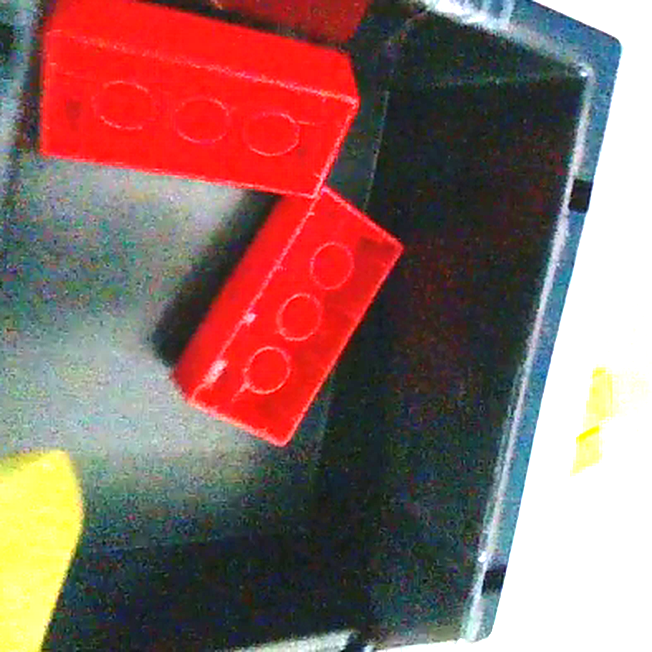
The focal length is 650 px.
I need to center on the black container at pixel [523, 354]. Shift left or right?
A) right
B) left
A
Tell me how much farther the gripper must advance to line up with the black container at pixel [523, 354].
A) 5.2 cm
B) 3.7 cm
A
